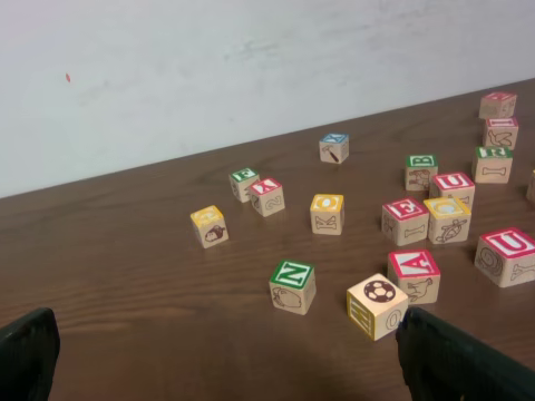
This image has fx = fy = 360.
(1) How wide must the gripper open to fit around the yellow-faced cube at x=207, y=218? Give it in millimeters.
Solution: 33 mm
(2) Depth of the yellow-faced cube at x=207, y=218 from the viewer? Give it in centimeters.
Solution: 38.7 cm
